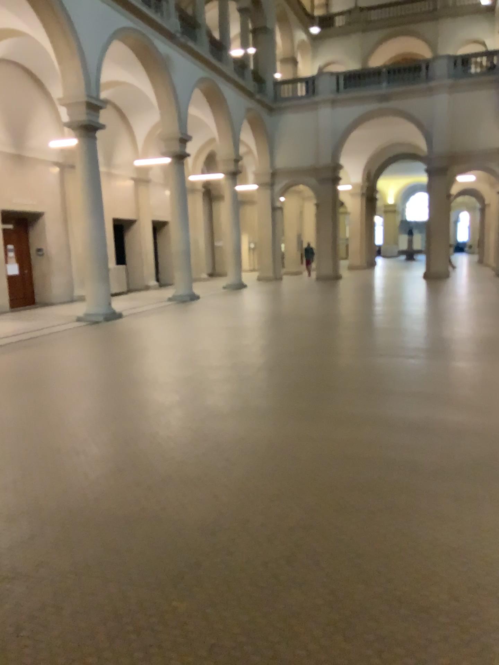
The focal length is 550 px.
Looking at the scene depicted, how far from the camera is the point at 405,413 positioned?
15.8 ft

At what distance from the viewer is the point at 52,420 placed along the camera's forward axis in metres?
4.82

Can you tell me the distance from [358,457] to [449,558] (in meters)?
1.30

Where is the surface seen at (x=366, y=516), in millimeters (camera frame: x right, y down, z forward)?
(661, 1075, 3074)

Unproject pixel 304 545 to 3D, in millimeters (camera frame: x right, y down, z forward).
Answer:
(284, 1126, 2803)

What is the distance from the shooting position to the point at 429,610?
229cm

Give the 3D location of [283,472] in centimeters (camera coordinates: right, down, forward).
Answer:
(24, 100, 370)

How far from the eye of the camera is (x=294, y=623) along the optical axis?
2.25 m

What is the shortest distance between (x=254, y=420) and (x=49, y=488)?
70.9 inches

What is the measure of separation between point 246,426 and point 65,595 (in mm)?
2328

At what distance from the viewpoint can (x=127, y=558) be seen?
8.98ft

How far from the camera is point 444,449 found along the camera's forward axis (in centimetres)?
399

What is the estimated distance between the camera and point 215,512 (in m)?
3.18

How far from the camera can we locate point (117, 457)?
404 centimetres

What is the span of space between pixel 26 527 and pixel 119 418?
5.92 ft

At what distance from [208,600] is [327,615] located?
1.71 ft

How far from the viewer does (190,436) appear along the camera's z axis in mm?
4406
